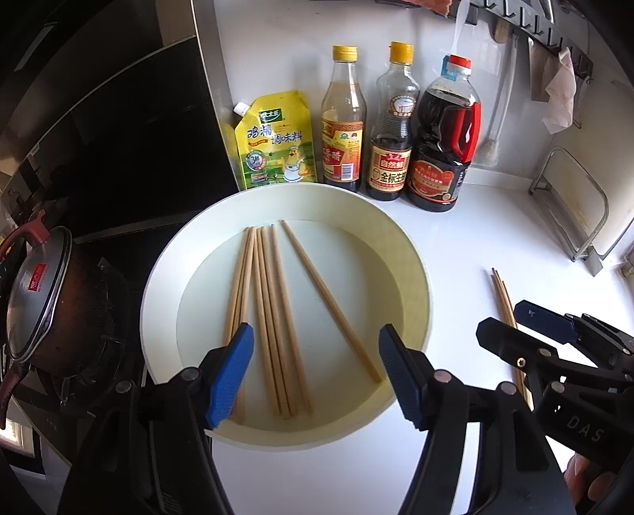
<question>Which is further into the scene, the surface at (301, 139) or the surface at (416, 431)?</question>
<answer>That's the surface at (301, 139).</answer>
<question>Which is further into the scene, the surface at (454, 134) or the surface at (389, 454)?</question>
<answer>That's the surface at (454, 134).</answer>
<question>Which is further into the scene, the surface at (128, 279) or the surface at (185, 210)?</question>
<answer>That's the surface at (185, 210).</answer>
